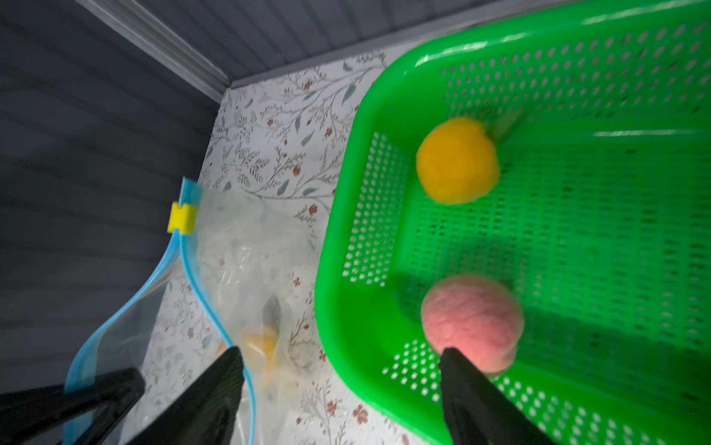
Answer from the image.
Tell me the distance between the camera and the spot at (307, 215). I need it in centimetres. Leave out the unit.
36.1

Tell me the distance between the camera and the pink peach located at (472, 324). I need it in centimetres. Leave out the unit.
16.8

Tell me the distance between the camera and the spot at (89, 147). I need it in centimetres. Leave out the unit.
43.2

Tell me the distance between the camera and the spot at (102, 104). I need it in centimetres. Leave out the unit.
44.1

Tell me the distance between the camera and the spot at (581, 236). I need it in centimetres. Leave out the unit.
20.2

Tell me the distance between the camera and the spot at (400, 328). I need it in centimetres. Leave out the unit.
24.7

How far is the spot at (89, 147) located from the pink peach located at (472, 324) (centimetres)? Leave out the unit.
62.0

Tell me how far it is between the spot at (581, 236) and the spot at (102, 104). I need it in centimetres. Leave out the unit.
69.8

